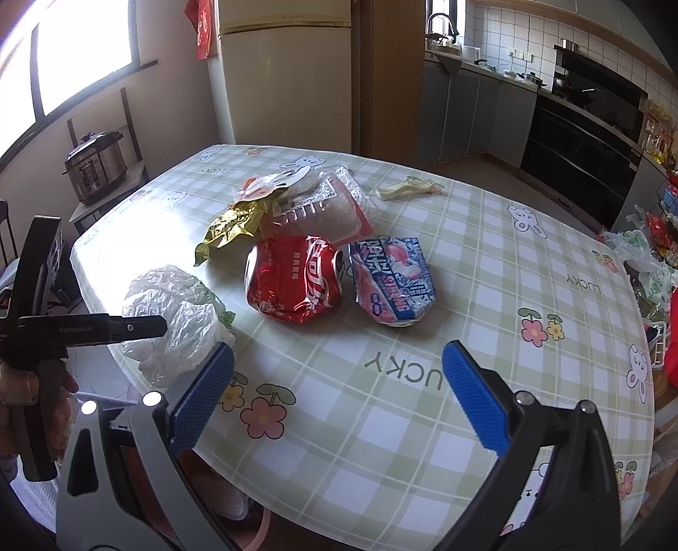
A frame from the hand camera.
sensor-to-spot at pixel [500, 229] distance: 373 mm
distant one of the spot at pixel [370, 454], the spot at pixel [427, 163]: the spot at pixel [427, 163]
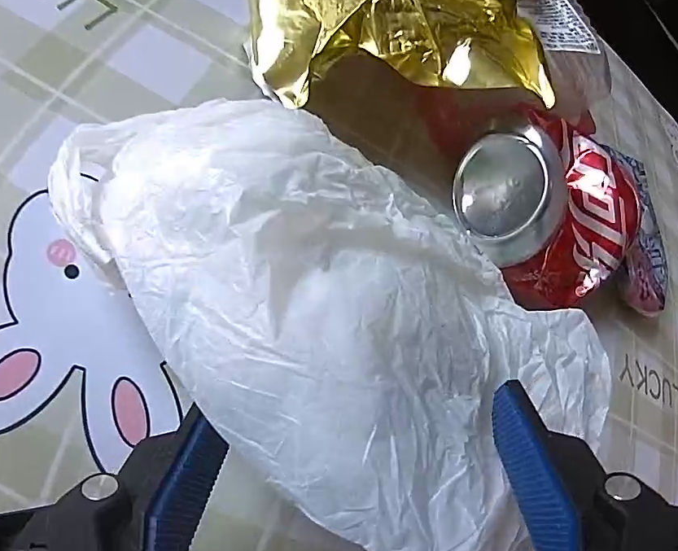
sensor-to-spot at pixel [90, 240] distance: 105 mm
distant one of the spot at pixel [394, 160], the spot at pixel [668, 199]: the spot at pixel [668, 199]
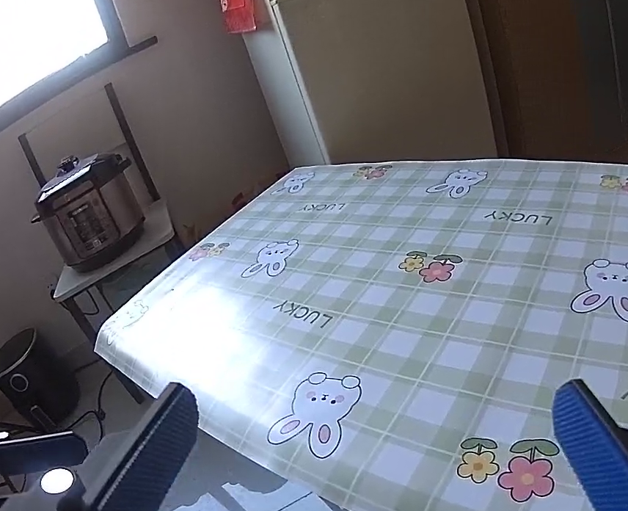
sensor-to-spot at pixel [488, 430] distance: 322 mm
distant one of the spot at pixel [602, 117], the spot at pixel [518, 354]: the spot at pixel [602, 117]
